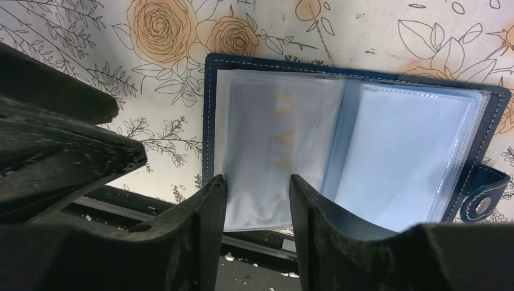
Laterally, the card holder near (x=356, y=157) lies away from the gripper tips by 5 cm to the right.
